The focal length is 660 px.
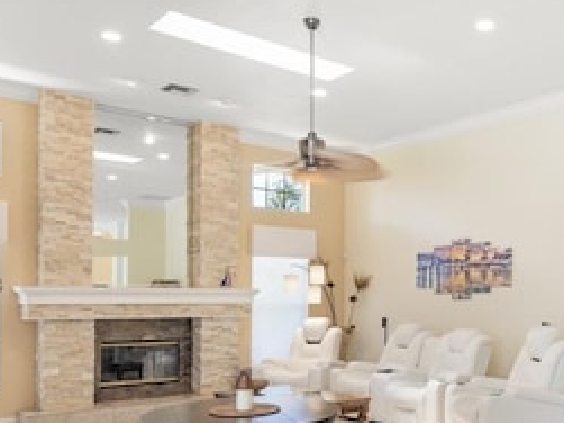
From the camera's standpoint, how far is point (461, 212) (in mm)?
7707

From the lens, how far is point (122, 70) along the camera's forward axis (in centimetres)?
694

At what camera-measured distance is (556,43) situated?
5356 mm

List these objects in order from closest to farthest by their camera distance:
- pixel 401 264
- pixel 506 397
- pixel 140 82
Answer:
pixel 506 397, pixel 140 82, pixel 401 264

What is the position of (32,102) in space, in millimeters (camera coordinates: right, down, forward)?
(-2456, -1078, 7826)

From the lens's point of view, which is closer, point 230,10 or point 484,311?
point 230,10

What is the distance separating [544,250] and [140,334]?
4.84 m

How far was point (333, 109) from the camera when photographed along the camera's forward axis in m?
7.71

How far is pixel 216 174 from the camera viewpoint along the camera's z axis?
862 centimetres

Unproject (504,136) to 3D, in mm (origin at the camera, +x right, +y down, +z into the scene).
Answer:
(2509, -859, 7222)

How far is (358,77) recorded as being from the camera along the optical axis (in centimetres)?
658

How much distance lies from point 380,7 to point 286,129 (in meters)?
3.93

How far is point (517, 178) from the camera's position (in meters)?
6.99

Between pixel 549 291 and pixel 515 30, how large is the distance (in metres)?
2.75

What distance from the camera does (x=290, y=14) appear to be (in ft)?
17.3

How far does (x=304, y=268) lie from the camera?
923cm

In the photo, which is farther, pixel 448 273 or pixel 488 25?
pixel 448 273

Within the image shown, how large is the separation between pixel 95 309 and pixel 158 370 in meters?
1.27

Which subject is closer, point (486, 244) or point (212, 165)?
point (486, 244)

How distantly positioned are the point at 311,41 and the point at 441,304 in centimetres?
369

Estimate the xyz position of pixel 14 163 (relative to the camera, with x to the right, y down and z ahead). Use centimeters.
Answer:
(-261, -44, 771)

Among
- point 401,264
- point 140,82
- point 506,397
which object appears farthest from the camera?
point 401,264

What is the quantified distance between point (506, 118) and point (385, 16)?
8.89ft
